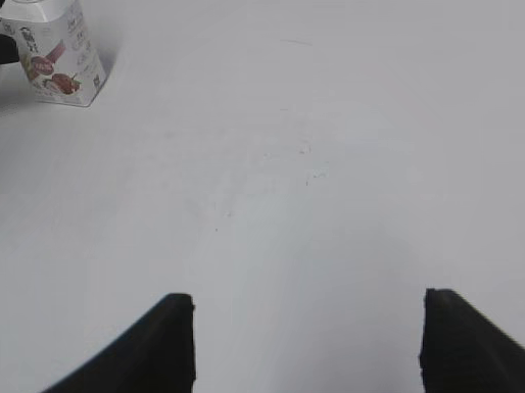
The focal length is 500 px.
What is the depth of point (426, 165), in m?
0.470
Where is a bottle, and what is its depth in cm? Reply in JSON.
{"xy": [58, 58], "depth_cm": 44.7}
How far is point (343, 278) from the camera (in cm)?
39.5
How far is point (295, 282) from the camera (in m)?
0.391
